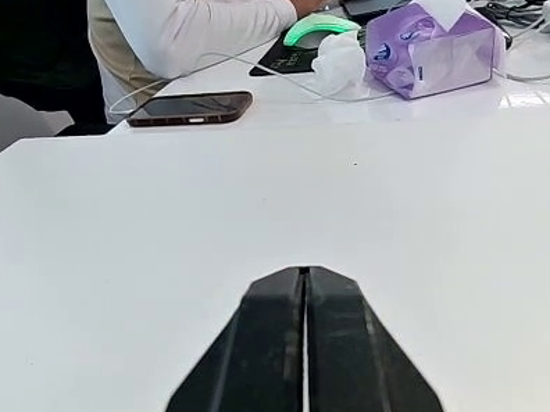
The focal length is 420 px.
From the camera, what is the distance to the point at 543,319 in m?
0.197

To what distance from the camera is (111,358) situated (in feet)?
0.742

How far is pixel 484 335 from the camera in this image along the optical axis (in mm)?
196

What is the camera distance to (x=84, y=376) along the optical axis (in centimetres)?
21.9

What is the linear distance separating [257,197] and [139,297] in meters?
0.124

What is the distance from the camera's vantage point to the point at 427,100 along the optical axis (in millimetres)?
458

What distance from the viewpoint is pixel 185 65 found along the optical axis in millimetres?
698

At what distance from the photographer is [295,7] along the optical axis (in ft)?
2.720

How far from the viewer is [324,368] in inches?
2.37

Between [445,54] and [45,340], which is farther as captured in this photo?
[445,54]

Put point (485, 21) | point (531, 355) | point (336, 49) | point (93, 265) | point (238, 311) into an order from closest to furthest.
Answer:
point (238, 311) → point (531, 355) → point (93, 265) → point (485, 21) → point (336, 49)

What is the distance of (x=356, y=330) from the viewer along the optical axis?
2.61 inches

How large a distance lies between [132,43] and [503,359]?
700 millimetres

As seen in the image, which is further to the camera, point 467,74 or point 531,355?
point 467,74

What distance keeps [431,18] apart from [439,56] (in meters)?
0.047

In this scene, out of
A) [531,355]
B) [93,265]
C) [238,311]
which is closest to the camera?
[238,311]

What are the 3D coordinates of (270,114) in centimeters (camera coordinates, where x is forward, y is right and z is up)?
(50.0, -0.5, 10.4)

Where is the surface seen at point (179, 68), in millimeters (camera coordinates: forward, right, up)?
(697, -147, 212)

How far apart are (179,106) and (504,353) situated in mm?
474

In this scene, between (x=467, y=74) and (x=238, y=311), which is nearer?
(x=238, y=311)

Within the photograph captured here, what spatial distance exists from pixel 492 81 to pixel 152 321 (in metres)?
0.433

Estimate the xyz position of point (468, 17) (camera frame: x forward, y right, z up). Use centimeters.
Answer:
(44.4, 19.9, 19.2)

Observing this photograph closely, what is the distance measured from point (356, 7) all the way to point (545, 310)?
78.0cm
